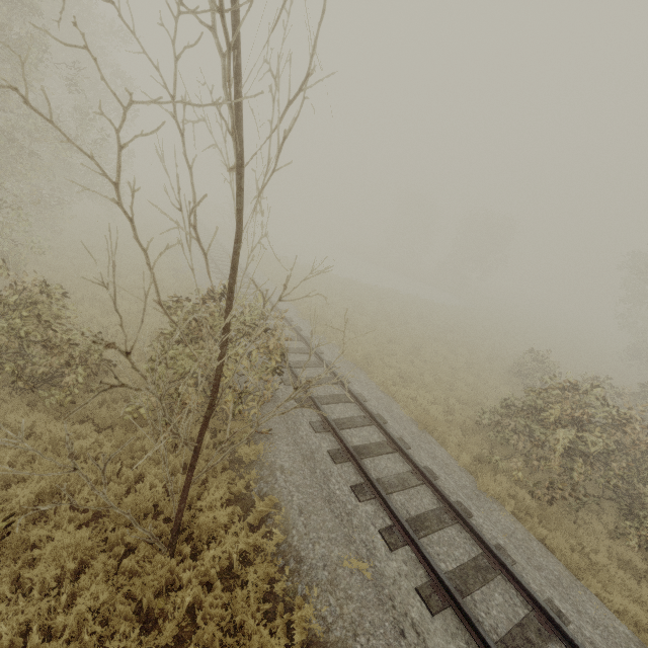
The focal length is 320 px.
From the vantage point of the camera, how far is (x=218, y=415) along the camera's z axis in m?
8.63

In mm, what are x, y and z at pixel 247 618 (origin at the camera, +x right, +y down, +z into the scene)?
(-1098, 4223, 4652)

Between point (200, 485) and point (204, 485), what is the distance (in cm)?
46

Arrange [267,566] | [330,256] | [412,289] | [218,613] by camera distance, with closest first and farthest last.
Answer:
[218,613] < [267,566] < [412,289] < [330,256]

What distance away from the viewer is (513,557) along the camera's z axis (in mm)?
6566

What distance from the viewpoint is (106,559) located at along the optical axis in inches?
190

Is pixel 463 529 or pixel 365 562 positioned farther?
pixel 463 529

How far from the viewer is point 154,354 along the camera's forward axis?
6.89 metres

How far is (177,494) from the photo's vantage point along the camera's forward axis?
600 cm

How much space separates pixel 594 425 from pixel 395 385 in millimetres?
6471

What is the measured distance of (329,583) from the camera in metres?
5.25

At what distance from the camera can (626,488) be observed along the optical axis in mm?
8500

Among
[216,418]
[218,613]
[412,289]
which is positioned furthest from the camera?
[412,289]

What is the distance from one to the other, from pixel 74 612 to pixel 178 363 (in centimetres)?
387

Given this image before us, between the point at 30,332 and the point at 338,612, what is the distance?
695 cm

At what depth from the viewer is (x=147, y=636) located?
4.27 m

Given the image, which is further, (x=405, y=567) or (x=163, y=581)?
(x=405, y=567)

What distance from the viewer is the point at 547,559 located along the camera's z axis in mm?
6973

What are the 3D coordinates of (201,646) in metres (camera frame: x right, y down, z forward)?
(-1.70, 4.50, 4.52)

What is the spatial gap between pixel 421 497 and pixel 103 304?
42.2 feet

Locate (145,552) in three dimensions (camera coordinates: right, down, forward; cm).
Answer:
(-286, 366, 519)

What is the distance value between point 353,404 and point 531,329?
30.1 metres
